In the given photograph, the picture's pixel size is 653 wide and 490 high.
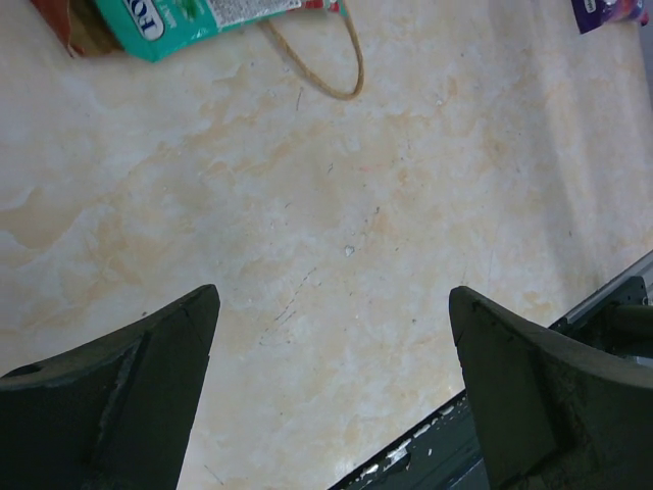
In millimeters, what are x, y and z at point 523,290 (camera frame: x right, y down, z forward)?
(206, 48, 424)

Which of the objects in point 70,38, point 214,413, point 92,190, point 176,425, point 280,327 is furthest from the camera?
point 280,327

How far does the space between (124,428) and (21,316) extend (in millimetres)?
171

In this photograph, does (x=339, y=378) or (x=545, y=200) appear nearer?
(x=339, y=378)

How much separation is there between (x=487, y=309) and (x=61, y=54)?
0.255 m

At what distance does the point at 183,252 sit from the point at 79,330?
0.232 feet

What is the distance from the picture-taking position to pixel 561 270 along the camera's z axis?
462mm

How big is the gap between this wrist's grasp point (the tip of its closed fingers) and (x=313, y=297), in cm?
14.9

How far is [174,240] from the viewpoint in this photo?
24.8cm

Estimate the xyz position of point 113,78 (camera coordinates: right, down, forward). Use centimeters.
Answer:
(-12.9, -9.9, 23.2)

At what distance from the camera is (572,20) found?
1.607 feet

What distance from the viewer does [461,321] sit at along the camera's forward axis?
5.34 inches

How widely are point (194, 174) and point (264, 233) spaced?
60mm

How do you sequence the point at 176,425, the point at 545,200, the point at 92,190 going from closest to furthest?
the point at 176,425, the point at 92,190, the point at 545,200

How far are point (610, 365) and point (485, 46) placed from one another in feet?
1.353

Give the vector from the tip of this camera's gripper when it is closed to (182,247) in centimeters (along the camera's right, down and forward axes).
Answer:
(-9.5, -1.8, 10.1)

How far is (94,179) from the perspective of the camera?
22.6 cm

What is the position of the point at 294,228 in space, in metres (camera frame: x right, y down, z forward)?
(-0.027, -0.013, 0.289)

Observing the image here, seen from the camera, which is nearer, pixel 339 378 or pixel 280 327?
pixel 280 327

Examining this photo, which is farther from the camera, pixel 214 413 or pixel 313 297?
pixel 313 297

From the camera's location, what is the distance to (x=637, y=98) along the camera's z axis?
57.4cm

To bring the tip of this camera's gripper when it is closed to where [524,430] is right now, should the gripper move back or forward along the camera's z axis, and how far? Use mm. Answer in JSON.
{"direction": "back", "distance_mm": 59}

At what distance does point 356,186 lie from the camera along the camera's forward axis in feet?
1.044

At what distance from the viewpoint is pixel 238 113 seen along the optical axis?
270 mm

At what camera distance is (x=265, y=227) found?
279 mm

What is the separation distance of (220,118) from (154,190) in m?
0.065

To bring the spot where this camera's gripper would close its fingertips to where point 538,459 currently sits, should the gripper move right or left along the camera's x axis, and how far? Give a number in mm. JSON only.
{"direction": "right", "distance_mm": 44}
